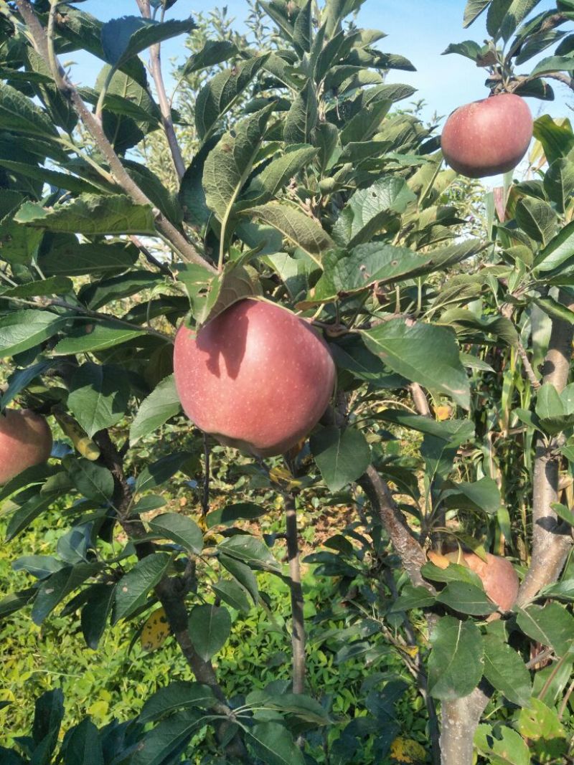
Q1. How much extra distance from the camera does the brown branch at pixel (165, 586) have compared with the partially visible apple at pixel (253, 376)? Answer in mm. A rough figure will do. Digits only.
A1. 172

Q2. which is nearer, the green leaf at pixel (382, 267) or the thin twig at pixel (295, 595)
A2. green leaf

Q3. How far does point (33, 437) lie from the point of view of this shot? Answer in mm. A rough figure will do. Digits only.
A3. 754

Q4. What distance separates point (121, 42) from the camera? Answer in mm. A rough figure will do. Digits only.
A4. 550

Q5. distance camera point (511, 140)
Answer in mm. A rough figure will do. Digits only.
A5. 996

